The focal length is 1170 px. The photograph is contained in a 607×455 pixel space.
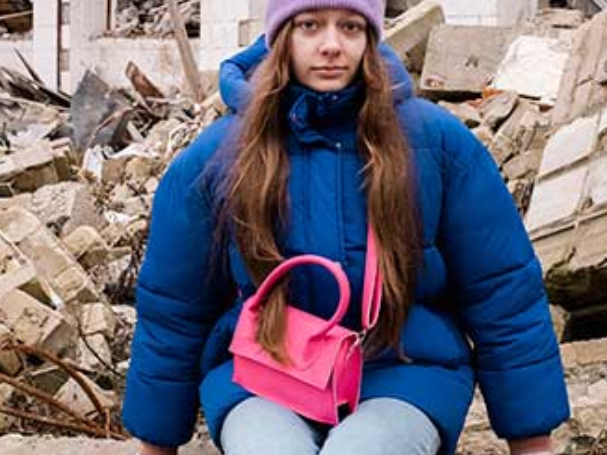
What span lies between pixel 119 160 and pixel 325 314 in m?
7.00

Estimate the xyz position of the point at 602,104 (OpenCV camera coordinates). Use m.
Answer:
(1.36, -0.56, 5.34)

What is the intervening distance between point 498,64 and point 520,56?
25.9 inches

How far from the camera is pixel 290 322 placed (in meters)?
2.57

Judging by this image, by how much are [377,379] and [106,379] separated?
2.55m

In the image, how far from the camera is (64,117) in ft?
42.2

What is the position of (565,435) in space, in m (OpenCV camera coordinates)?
(0.83, 0.66, 3.81)

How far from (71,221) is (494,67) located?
3730mm

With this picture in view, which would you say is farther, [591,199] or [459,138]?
[591,199]

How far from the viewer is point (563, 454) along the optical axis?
380 centimetres

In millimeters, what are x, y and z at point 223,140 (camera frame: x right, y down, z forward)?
(-183, -200, 2680)

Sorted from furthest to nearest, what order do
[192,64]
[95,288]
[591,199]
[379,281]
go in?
[192,64] → [95,288] → [591,199] → [379,281]

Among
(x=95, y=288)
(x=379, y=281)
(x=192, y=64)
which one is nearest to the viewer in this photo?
(x=379, y=281)

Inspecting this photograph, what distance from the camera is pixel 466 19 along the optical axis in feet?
38.9

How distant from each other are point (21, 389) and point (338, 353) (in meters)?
2.03

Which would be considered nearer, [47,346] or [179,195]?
[179,195]

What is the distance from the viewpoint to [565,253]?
15.7ft

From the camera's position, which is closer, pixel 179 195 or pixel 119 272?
pixel 179 195

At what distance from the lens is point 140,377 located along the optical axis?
2.75 metres

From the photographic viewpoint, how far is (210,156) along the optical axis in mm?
2678

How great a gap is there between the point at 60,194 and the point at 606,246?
4252 millimetres

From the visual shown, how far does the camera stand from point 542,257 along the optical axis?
4.86 meters

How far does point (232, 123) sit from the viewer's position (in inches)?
106
